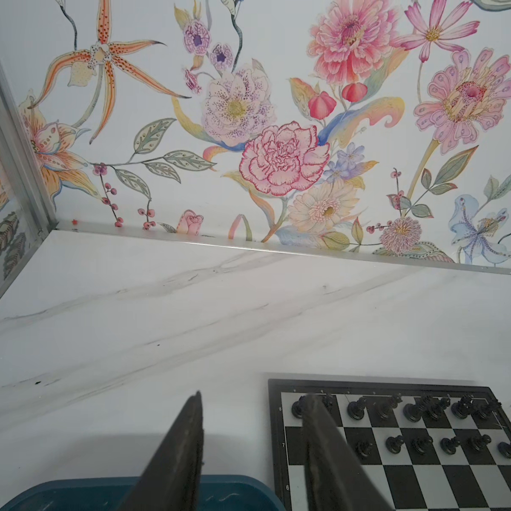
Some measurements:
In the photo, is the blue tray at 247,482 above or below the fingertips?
below
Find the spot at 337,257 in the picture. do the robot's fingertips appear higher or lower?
lower
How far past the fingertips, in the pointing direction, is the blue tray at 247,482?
7.7 cm
